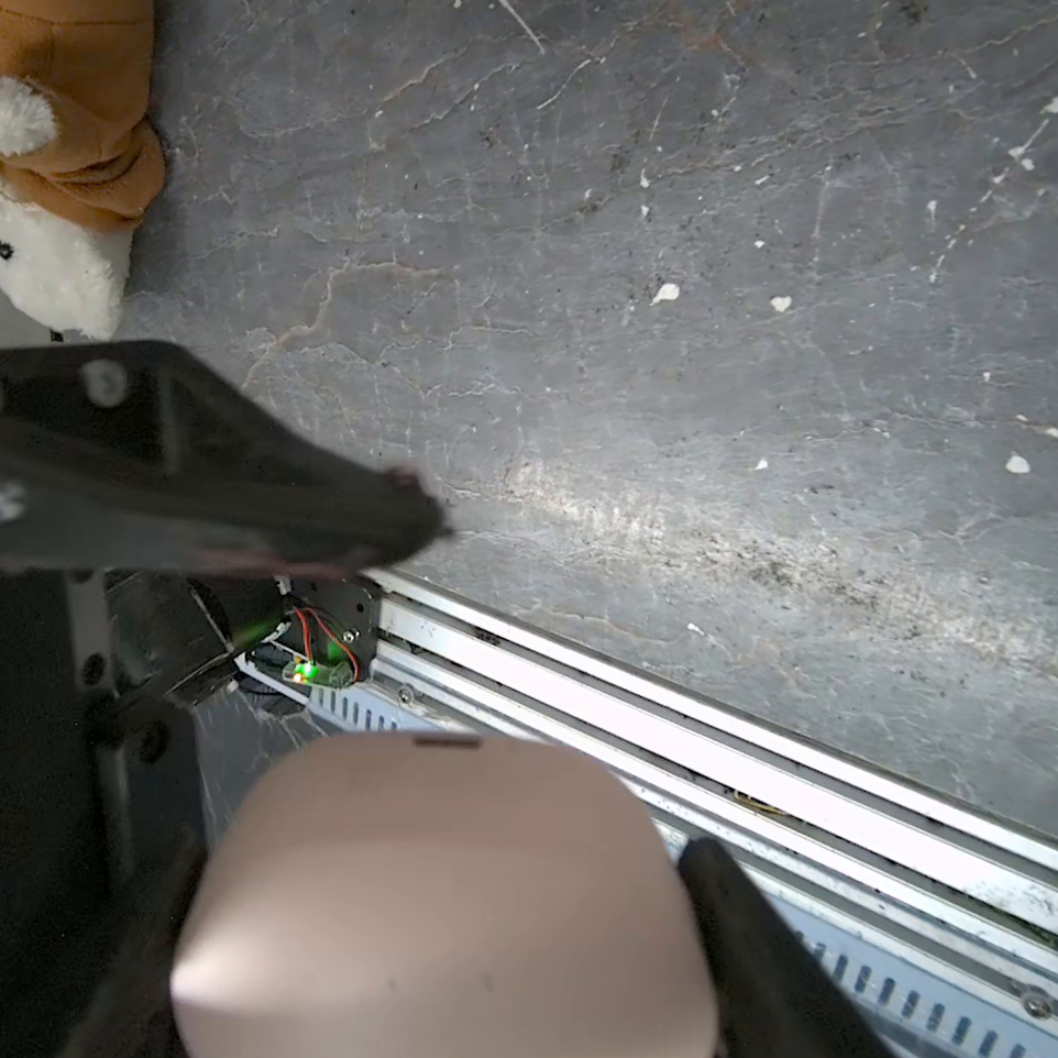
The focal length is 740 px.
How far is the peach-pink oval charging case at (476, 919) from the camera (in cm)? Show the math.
True size: about 5.6 cm
Endpoints: (187, 919), (692, 919)
Apparent size = 692 - 187 = 505 px
Depth = focal length * true size / apparent size = 740 * 5.6 / 505 = 8.2 cm
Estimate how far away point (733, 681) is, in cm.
38.8
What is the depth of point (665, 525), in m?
0.388
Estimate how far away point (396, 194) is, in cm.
42.7
